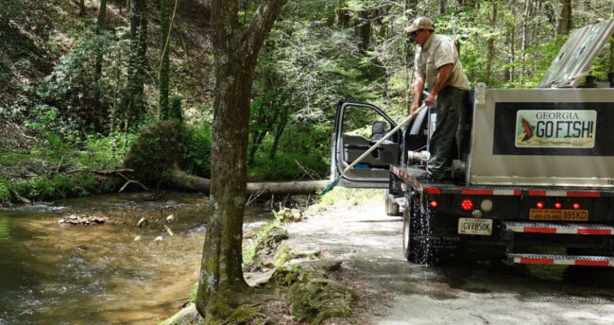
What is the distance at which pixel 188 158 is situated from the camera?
1855cm

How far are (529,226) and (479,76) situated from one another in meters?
15.7

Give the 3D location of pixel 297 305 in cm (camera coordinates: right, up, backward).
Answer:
(-9, -127, -480)

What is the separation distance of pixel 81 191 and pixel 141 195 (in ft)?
5.29

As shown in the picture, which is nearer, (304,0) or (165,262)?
(165,262)

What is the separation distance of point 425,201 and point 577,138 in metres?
1.63

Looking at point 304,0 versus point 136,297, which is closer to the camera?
point 136,297

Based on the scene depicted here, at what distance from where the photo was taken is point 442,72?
234 inches

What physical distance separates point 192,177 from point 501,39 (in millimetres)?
11136

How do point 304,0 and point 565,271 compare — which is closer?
point 565,271

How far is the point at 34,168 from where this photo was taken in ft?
50.1

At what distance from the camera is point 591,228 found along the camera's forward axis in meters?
5.36

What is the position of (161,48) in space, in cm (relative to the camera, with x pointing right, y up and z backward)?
(-636, 496, -2356)

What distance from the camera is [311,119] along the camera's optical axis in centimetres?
1737

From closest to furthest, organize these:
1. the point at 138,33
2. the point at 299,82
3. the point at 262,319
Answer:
the point at 262,319 → the point at 299,82 → the point at 138,33

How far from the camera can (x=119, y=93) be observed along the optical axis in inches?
815

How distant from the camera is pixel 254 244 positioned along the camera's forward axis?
847 cm

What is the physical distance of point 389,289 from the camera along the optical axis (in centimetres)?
550

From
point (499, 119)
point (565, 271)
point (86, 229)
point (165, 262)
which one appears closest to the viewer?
point (499, 119)

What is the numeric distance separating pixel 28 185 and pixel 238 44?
11.7 meters

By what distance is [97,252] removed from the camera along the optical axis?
31.1ft

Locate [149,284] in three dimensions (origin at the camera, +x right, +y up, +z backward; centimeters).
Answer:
(-227, -177, -780)

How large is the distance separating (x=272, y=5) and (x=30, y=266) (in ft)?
20.4
